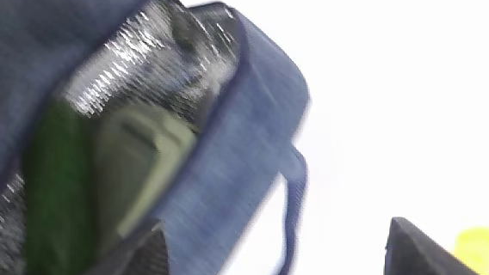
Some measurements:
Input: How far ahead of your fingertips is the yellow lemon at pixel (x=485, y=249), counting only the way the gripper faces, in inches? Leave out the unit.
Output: 6.4
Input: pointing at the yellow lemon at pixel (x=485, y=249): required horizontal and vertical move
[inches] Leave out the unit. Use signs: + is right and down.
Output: [+6.5, +4.9]
